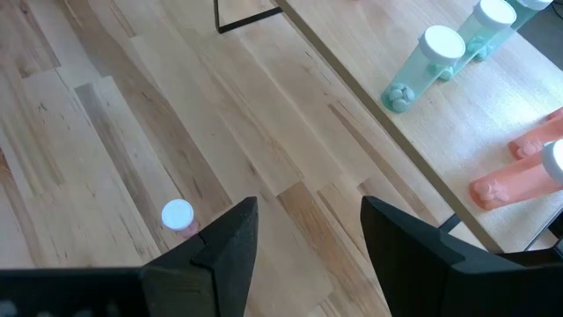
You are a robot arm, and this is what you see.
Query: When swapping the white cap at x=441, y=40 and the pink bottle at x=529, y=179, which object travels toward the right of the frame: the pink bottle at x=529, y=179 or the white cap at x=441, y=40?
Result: The white cap
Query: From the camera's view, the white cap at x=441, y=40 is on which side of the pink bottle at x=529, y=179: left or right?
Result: Left
